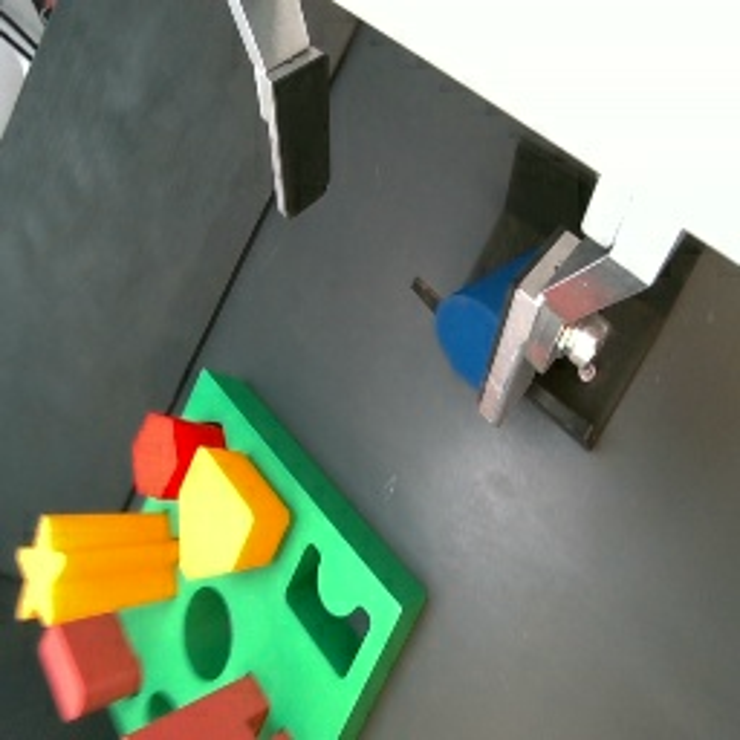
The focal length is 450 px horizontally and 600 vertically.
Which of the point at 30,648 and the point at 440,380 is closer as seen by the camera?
the point at 440,380

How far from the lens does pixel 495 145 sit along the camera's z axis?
13.71 inches

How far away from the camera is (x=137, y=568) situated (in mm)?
341

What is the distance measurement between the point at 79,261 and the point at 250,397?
7.45 inches

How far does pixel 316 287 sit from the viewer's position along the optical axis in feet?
1.347

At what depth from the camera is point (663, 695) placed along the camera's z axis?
25.6 cm

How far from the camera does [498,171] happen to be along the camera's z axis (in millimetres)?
344

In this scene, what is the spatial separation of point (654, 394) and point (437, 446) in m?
0.142

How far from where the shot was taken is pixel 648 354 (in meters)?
0.282

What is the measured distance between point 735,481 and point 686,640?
0.073 meters

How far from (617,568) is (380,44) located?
37.3cm

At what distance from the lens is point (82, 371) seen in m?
0.444

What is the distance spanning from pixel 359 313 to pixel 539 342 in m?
0.278

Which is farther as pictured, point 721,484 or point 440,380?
point 440,380

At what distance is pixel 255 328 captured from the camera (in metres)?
0.438

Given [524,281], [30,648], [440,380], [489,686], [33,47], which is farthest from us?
[33,47]

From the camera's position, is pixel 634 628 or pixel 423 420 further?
pixel 423 420

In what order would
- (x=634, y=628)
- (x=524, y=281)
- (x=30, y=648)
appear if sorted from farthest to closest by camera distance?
(x=30, y=648) → (x=634, y=628) → (x=524, y=281)

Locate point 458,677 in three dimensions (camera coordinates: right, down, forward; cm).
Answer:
(6.7, 15.7, 31.0)

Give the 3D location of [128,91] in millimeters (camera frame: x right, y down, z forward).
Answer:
(-205, -187, 395)

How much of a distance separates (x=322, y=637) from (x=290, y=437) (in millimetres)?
129

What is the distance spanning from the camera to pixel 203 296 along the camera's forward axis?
0.454 metres

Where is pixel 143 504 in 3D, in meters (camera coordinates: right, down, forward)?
(-0.233, 0.105, 0.481)
